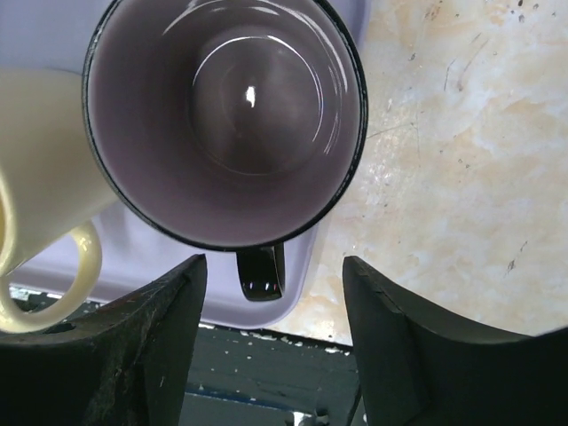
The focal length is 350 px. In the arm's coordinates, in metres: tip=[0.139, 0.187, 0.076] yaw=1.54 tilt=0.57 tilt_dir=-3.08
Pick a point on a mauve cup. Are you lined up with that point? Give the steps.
Mauve cup: at (225, 106)
Where the gripper would land: (275, 263)
Gap right in the image ≈ -0.030 m
Gap up in the image ≈ 0.064 m
Image right, in the arm's axes = (cos(yaw), sin(yaw)) = (cos(1.54), sin(1.54)) = (0.031, 1.000)
Image up, in the arm's axes = (-sin(yaw), cos(yaw)) = (-1.000, 0.031)
Move = gap right * image right + gap up * image up = -0.030 * (0.031, 1.000) + 0.064 * (-1.000, 0.031) = (-0.065, -0.028) m
New position = tip + move = (0.139, 0.187) + (-0.065, -0.028) = (0.074, 0.159) m
Length of the move = sqrt((-0.065)^2 + (-0.028)^2) = 0.071 m
Lined up (within 0.02 m)? 0.071 >= 0.02, so no
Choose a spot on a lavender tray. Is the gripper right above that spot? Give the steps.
Lavender tray: at (44, 35)
Where the gripper would land: (275, 263)
Gap right in the image ≈ -0.124 m
Gap up in the image ≈ 0.098 m
Image right, in the arm's axes = (cos(yaw), sin(yaw)) = (cos(1.54), sin(1.54)) = (0.031, 1.000)
Image up, in the arm's axes = (-sin(yaw), cos(yaw)) = (-1.000, 0.031)
Move = gap right * image right + gap up * image up = -0.124 * (0.031, 1.000) + 0.098 * (-1.000, 0.031) = (-0.102, -0.121) m
New position = tip + move = (0.139, 0.187) + (-0.102, -0.121) = (0.037, 0.066) m
Length of the move = sqrt((-0.102)^2 + (-0.121)^2) = 0.158 m
Lined up (within 0.02 m)? 0.158 >= 0.02, so no
